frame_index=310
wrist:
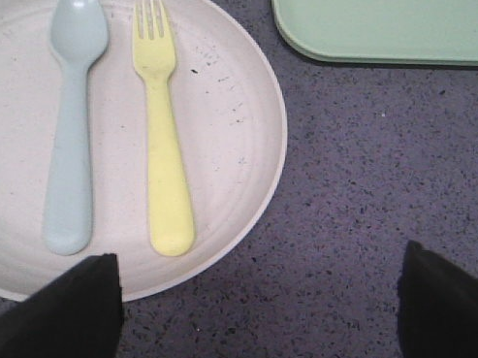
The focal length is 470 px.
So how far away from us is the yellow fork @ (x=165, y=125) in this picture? 10.4 inches.
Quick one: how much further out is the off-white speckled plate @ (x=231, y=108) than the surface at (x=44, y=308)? 8.0 inches.
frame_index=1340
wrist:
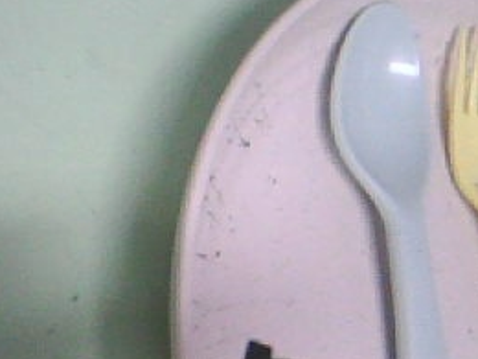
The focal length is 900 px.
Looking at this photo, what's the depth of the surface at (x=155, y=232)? 8.3 inches.
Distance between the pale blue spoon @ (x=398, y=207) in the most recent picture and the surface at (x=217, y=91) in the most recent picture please 2.2 inches.
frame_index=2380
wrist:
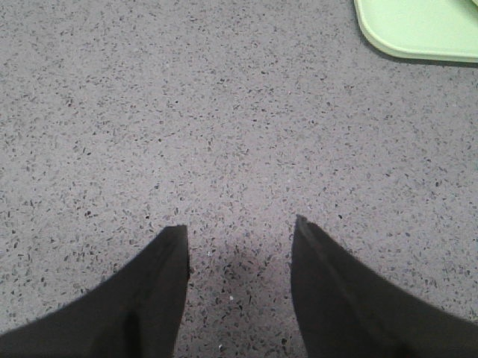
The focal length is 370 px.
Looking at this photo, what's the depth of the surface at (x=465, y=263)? 8.6 inches.
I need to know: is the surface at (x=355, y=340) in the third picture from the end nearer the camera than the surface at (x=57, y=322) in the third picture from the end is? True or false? False.
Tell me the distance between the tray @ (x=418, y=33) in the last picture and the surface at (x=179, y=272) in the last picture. 11.5 inches.
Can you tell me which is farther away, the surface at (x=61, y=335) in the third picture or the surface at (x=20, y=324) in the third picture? The surface at (x=20, y=324) in the third picture.
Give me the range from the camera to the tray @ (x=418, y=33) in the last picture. 11.9 inches.
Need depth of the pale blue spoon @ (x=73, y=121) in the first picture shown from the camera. 10.3 inches.
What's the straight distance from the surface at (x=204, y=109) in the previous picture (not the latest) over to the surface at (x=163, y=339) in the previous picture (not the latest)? 2.3 inches.
